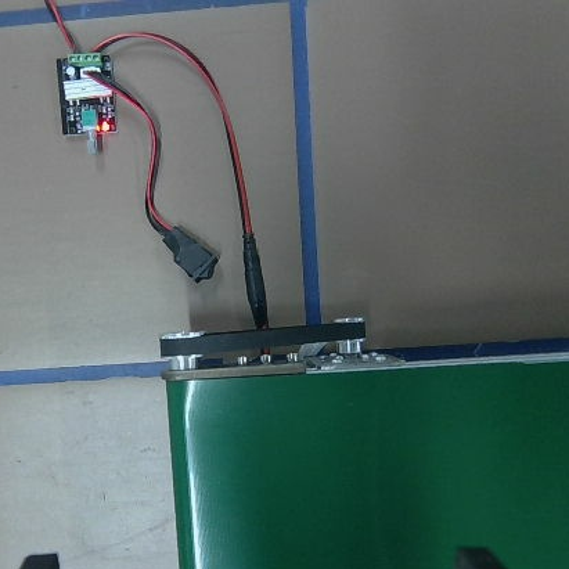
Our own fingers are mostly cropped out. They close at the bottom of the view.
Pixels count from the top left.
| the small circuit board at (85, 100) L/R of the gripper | left |
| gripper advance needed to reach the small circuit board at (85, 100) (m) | 0.28 |
